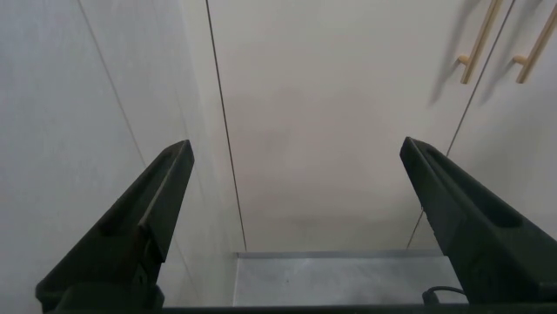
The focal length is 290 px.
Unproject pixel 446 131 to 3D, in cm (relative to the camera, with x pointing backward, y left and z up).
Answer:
(-47.5, -28.2, 4.8)

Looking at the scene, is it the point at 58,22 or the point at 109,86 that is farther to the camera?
the point at 109,86

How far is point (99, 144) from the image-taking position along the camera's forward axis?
0.175m

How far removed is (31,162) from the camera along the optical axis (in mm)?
125

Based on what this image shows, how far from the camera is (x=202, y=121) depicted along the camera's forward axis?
0.451m

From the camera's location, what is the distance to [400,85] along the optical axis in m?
0.424

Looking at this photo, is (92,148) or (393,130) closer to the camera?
(92,148)

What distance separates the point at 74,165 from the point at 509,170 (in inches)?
25.98

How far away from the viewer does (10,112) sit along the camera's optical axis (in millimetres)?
115

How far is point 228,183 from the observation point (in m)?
0.564

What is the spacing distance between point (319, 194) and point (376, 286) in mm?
353

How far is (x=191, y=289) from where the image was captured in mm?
367

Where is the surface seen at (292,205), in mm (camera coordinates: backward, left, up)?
(-594, -31, -95)

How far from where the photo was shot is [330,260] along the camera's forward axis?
791mm

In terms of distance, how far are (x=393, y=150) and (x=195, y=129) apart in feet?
1.112

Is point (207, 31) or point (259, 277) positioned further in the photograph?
point (259, 277)

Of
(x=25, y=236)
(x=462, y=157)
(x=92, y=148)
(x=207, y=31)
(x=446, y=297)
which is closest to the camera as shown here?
(x=25, y=236)

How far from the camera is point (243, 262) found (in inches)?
30.40

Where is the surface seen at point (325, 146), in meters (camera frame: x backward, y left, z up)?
(-0.500, -0.084, 0.023)

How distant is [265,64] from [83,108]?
0.937 feet

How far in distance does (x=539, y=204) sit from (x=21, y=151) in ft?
2.661

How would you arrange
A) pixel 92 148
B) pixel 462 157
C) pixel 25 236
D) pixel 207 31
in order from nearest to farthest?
pixel 25 236, pixel 92 148, pixel 207 31, pixel 462 157

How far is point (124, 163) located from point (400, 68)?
1.235 ft
